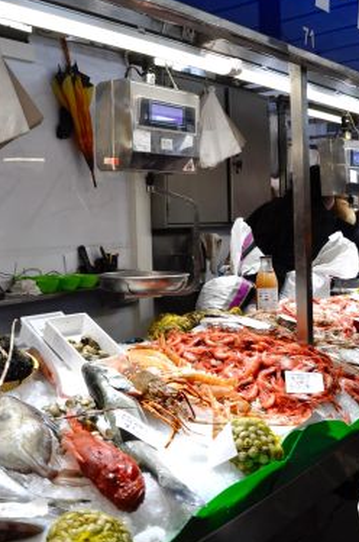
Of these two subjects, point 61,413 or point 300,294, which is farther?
point 300,294

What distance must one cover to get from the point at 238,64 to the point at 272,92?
560 cm

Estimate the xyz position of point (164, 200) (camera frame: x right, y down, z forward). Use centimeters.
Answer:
(-16, -75, 724)

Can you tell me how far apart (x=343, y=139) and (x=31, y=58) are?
2.90 meters

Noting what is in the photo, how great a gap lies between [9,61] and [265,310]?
11.5 ft

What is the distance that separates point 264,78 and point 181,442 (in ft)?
6.84

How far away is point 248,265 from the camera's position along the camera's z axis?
4729 mm

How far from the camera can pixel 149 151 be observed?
3.26 m

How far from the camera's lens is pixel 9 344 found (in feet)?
8.15

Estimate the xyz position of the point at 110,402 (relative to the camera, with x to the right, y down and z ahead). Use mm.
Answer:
(-208, 399, 2056)

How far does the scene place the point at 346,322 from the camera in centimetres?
379

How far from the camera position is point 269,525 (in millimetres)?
1873

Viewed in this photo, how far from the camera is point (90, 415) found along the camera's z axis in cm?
202

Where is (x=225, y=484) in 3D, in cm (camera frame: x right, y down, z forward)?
(13, 59, 184)

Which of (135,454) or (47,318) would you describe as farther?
(47,318)

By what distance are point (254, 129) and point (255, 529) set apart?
22.2 feet

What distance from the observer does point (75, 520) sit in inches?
56.9

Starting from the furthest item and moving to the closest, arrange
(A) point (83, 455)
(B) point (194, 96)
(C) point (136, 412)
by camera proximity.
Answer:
(B) point (194, 96)
(C) point (136, 412)
(A) point (83, 455)

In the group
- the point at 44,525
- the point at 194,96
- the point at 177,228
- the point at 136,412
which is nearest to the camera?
the point at 44,525

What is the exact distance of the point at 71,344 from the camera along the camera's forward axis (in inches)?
104

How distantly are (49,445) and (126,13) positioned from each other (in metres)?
1.43

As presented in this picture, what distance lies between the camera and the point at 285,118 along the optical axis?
8.59 metres

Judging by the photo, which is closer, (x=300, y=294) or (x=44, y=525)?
(x=44, y=525)
